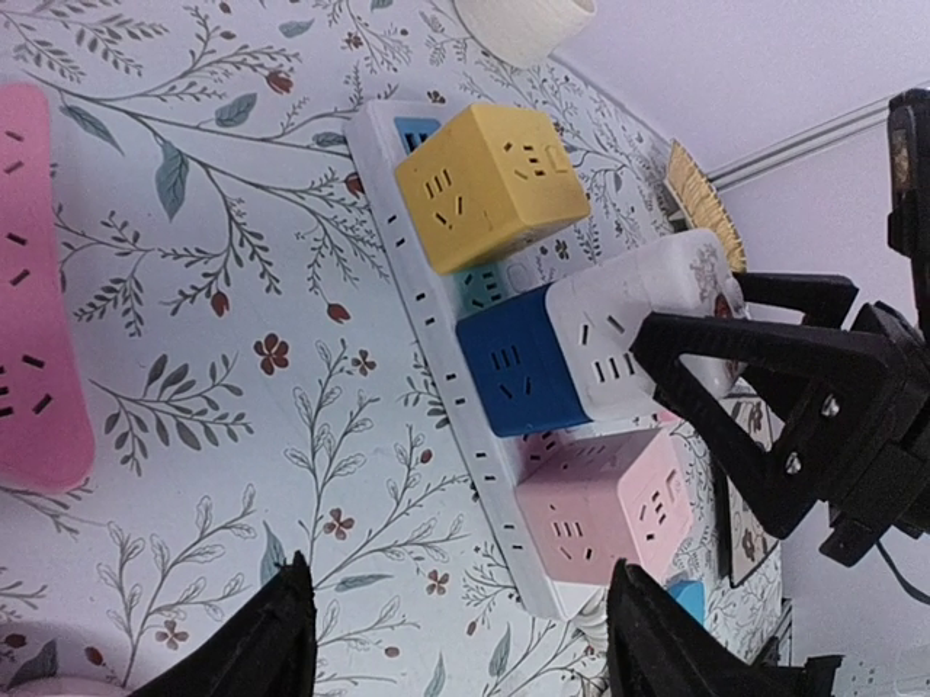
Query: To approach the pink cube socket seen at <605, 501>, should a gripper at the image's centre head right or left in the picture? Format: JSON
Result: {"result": "right"}
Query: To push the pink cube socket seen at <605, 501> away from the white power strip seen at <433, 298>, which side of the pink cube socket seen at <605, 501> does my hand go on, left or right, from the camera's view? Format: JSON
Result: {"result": "left"}
